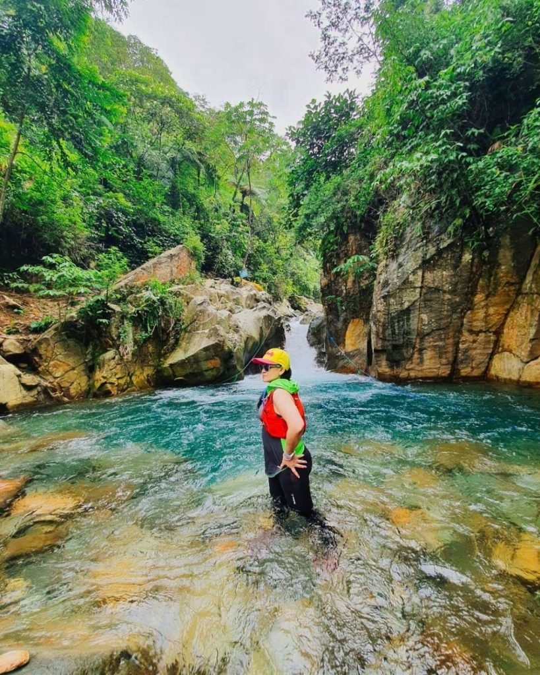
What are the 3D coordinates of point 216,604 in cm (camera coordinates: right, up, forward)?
(-35, -176, 182)

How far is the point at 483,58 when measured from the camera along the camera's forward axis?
17.5 feet

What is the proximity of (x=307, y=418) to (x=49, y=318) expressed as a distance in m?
7.58

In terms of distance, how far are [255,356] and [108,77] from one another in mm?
17644

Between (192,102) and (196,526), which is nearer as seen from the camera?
(196,526)

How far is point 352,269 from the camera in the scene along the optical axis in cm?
1012

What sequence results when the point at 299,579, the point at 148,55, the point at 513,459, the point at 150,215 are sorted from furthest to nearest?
1. the point at 148,55
2. the point at 150,215
3. the point at 513,459
4. the point at 299,579

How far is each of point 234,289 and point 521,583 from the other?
12.6 metres

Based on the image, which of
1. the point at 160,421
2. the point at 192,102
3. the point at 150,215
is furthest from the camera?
the point at 192,102

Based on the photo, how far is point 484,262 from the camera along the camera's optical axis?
6.82m

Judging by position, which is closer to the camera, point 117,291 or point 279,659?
point 279,659

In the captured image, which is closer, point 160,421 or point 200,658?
point 200,658

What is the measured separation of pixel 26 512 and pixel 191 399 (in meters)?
4.94

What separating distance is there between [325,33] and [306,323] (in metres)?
12.3

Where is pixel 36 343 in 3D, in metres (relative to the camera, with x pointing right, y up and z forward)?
(-6.04, -0.16, 7.18)

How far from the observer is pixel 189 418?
629 cm

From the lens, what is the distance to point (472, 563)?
2.10 m

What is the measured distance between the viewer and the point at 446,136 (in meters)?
6.16

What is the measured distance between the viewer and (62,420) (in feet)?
19.7

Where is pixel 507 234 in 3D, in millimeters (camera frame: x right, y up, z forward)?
(5528, 2388, 6465)

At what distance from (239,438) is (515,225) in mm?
7708

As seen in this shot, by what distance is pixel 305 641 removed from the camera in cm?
161

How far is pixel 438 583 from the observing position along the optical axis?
6.40 ft
